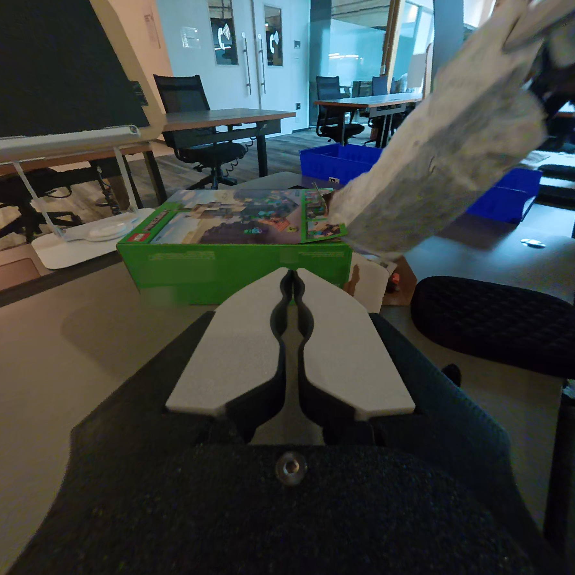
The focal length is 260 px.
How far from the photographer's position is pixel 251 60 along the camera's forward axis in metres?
4.72

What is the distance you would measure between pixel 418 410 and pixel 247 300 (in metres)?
0.07

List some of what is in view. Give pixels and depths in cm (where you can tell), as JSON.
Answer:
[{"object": "lego box", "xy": [234, 244], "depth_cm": 29.0}, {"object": "large white paper bag", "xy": [438, 167], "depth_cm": 25.9}, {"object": "black mesh armrest", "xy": [505, 325]}, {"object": "blue bin", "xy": [337, 160], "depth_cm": 72.7}, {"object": "table", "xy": [53, 365], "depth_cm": 28.1}]

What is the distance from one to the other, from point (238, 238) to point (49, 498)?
10.24 inches

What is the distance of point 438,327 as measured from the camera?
0.28 metres

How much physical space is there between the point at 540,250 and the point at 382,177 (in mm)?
369

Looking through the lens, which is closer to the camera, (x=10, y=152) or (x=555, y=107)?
(x=555, y=107)

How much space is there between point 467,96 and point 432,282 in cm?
20.1

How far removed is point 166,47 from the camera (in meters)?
3.86

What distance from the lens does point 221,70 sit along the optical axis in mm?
4475

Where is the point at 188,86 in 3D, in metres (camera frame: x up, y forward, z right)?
(1.840, 2.436, -0.908)

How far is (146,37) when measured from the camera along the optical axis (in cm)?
398.4

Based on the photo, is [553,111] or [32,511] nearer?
[32,511]

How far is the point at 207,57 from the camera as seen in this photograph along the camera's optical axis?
425.7 centimetres

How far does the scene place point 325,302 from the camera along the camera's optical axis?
101 millimetres

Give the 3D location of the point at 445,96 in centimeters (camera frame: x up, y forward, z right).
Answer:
(18.0, 24.3, 15.0)

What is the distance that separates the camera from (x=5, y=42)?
14.47 inches

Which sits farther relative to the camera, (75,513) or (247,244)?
(247,244)
